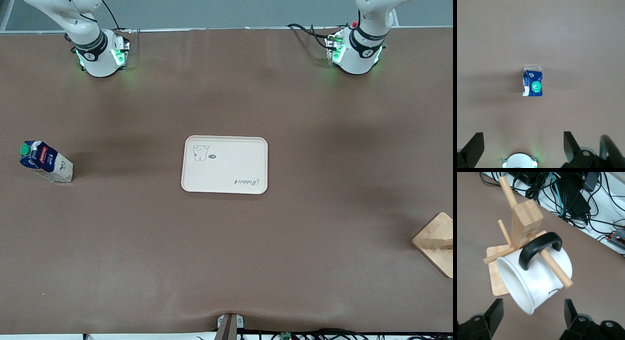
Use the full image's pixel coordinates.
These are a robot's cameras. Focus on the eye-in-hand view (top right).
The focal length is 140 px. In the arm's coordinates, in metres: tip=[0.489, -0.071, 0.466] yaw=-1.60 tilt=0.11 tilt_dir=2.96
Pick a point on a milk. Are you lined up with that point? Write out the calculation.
Milk: at (532, 86)
Going straight down, the gripper lands at: (529, 83)
Offset right in the image ≈ 0.009 m
Offset up in the image ≈ -0.009 m
Image right, in the arm's axes = (cos(yaw), sin(yaw)) = (cos(-1.60), sin(-1.60)) = (-0.029, -1.000)
Image up, in the arm's axes = (-sin(yaw), cos(yaw)) = (1.000, -0.029)
Move = offset right · image right + offset up · image up = 0.009 · (-0.029, -1.000) + (-0.009) · (1.000, -0.029) = (-0.009, -0.009) m
Goal = tip + move = (0.489, -0.071) + (-0.009, -0.009) = (0.480, -0.080) m
Length of the move = √((-0.009)² + (-0.009)²) = 0.013 m
Lined up (within 0.02 m)? 0.013 < 0.02, so yes
